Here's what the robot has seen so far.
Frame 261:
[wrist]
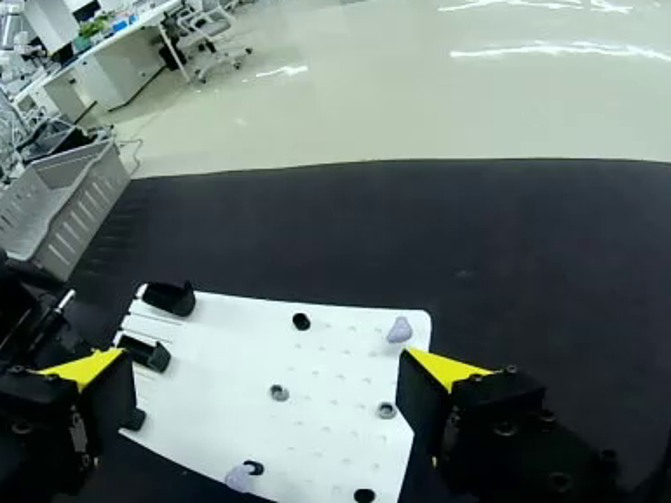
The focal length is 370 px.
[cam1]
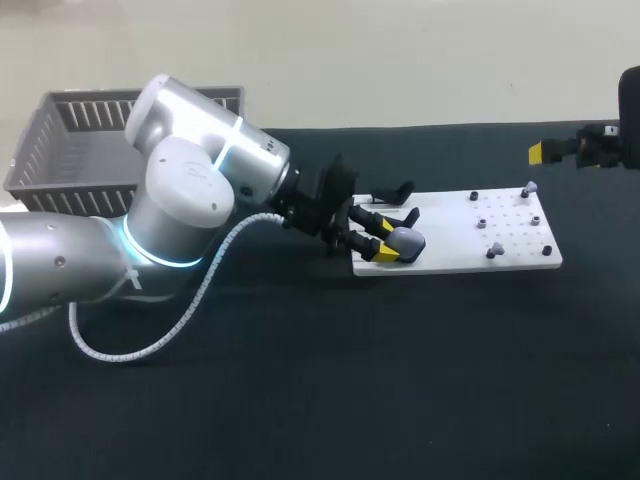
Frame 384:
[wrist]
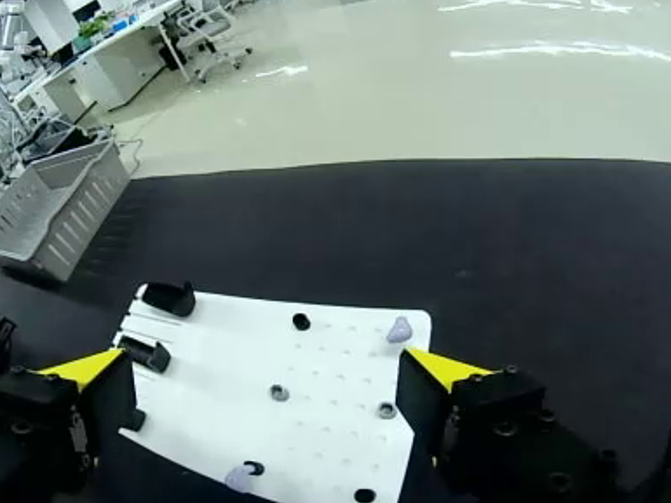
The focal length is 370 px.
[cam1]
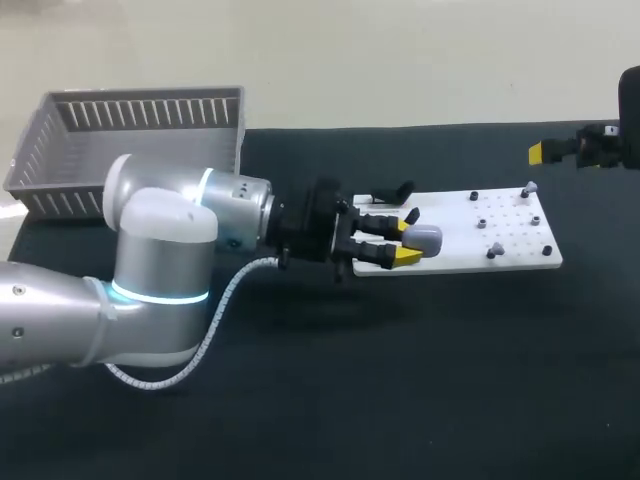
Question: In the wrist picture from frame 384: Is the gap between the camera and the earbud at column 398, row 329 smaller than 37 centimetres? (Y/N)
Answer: Y

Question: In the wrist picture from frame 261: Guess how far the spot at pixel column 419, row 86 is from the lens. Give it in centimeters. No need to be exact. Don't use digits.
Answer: one hundred eighty-nine centimetres

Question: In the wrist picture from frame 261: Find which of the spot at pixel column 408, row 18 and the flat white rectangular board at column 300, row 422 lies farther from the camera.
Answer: the spot at pixel column 408, row 18

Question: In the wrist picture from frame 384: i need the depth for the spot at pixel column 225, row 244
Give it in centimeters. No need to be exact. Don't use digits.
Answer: thirty-eight centimetres

